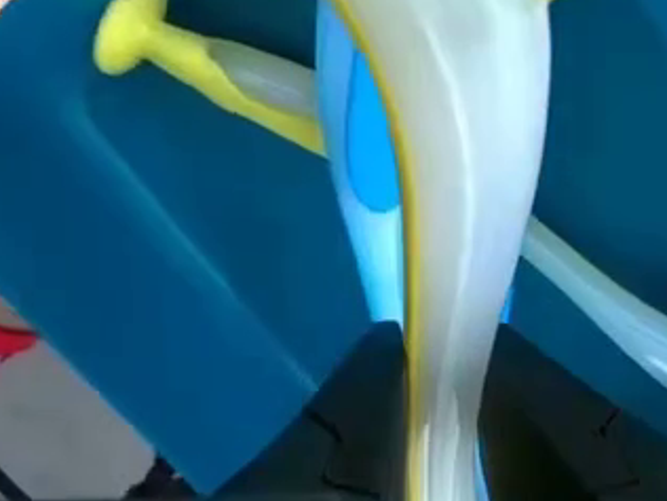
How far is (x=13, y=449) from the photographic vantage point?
64.69 inches

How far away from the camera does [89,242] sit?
22.3 cm

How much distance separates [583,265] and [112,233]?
0.151 metres

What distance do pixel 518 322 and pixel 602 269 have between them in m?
0.032

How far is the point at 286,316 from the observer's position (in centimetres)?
25.7

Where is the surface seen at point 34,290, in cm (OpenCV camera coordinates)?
(-8.5, 1.1, 20.3)

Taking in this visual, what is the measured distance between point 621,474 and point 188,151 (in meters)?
0.195

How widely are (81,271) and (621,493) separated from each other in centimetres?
19.1

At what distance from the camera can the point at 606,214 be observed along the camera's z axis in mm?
205

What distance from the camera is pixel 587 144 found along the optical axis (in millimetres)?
196

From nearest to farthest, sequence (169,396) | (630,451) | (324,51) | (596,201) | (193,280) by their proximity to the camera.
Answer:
(630,451) < (324,51) < (596,201) < (169,396) < (193,280)

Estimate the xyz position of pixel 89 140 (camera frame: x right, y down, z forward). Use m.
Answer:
(-0.082, -0.037, 0.235)

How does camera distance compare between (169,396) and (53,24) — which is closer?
(53,24)

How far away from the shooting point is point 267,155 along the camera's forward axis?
0.226m

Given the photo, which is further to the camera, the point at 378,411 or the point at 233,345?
the point at 233,345

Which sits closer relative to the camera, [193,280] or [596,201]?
[596,201]

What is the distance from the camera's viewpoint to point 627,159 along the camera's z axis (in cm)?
19.5

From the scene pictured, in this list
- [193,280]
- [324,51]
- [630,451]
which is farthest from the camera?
[193,280]

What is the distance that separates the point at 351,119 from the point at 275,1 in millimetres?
57

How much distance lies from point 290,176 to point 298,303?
0.051 metres

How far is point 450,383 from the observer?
9.1 centimetres

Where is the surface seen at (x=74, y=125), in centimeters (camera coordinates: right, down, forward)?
(-8.5, -4.2, 23.2)

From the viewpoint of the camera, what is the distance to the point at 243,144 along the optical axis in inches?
8.91
